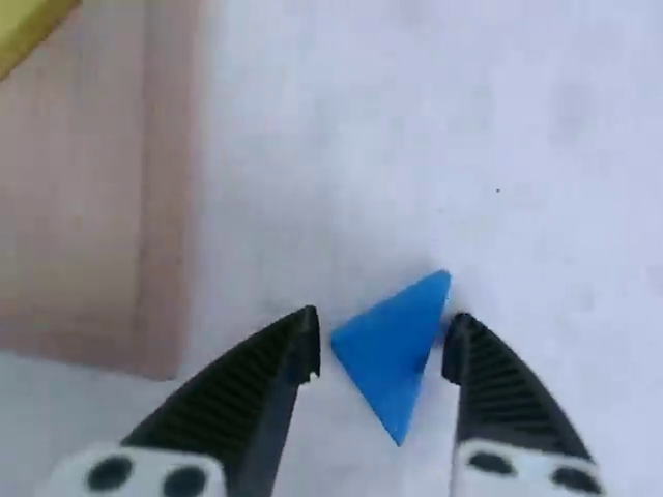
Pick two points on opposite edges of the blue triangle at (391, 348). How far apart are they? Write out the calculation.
True span ≈ 2.4 cm
Opposite edges: (335, 329), (427, 360)
Span in pixels = √((427 − 335)² + (360 − 329)²) = 97 px
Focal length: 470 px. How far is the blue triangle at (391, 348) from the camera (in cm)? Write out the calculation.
Depth = focal length × true span / span in pixels = 470 × 2.4 / 97 = 11.6 cm
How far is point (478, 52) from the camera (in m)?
0.102
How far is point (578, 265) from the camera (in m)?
0.111
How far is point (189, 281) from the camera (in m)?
0.123
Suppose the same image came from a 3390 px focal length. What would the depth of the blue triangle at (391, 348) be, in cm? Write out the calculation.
Depth = focal length × true span / span in pixels = 3390 × 2.4 / 97 = 83.9 cm
